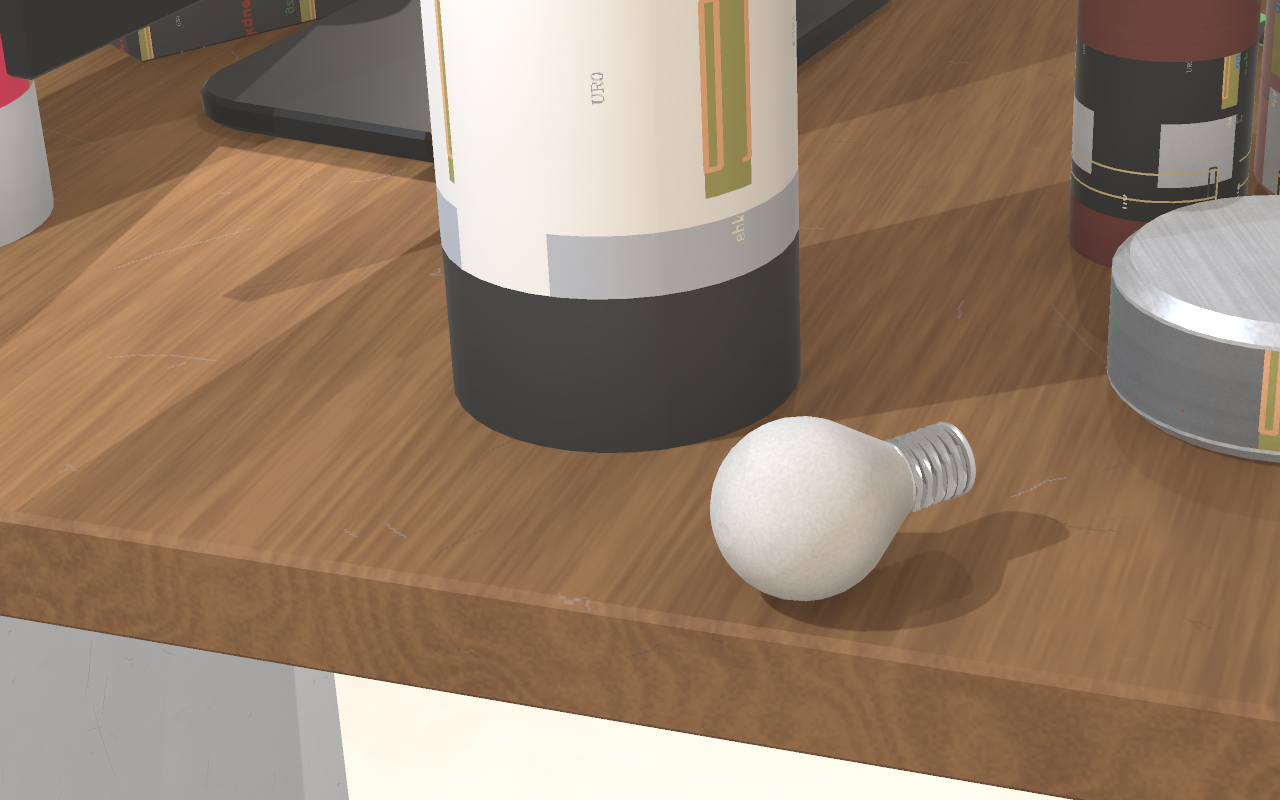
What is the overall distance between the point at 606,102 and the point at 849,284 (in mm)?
141

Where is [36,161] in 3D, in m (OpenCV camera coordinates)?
(-0.178, -0.070, 0.712)

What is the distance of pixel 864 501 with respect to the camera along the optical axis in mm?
491

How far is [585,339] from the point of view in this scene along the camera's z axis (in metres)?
0.560

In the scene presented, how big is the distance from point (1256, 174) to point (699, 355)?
0.213 m

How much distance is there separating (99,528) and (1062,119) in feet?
1.147

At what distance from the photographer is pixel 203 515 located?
0.554 metres

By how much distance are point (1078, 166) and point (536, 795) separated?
1035mm

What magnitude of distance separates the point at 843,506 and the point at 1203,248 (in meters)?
0.142

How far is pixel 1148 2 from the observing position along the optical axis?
0.621m

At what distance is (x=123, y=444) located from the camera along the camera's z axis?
0.587m

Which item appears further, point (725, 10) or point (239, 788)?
point (239, 788)

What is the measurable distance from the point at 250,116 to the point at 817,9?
20.1 cm

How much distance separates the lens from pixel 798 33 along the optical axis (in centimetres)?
81.4

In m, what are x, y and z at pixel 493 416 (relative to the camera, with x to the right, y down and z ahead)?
(-0.035, 0.004, 0.584)

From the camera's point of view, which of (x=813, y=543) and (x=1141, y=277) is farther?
(x=1141, y=277)

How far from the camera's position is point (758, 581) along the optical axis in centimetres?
49.8

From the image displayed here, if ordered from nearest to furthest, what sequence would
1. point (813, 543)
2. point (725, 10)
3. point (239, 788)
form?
point (813, 543), point (725, 10), point (239, 788)

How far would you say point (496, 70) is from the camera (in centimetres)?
53.8

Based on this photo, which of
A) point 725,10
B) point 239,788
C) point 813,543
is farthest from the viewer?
point 239,788

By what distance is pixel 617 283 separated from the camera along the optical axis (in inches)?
21.75

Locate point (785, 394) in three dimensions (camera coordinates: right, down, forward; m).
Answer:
(0.036, -0.001, 0.592)

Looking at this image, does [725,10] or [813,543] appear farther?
[725,10]
